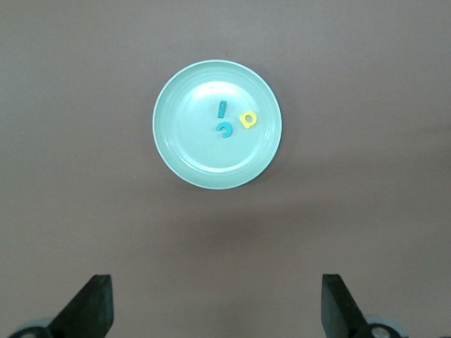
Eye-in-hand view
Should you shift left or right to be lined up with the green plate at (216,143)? left
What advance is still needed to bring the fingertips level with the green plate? 40.3 centimeters
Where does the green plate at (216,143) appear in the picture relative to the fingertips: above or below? above
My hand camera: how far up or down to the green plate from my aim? up 3.4 centimeters
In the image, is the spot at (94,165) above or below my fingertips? above
